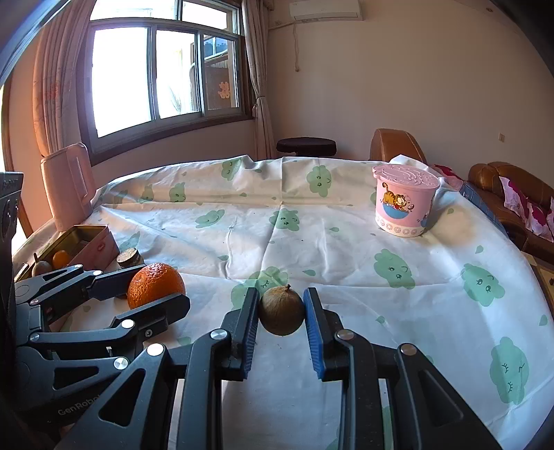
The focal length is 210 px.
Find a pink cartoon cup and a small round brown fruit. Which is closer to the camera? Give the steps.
Pink cartoon cup: at (407, 189), depth: about 22.9 cm
Small round brown fruit: at (281, 306), depth: about 10.5 cm
Compare the depths: 10.5 < 22.9
Closer to the camera: small round brown fruit
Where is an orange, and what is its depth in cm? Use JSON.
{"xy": [158, 280], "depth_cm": 12.0}
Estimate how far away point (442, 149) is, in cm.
162.7
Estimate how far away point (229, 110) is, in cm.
185.0
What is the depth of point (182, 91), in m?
1.341
